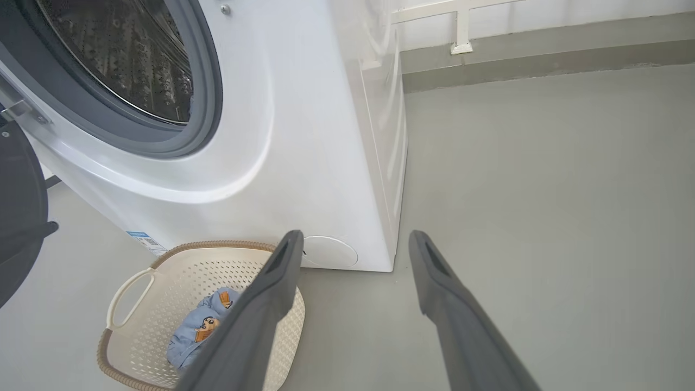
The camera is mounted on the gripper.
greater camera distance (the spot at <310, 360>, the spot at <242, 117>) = spot at <310, 360>
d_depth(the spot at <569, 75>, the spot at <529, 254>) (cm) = 32
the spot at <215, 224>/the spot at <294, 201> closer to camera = spot at <294, 201>
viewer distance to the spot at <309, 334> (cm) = 45
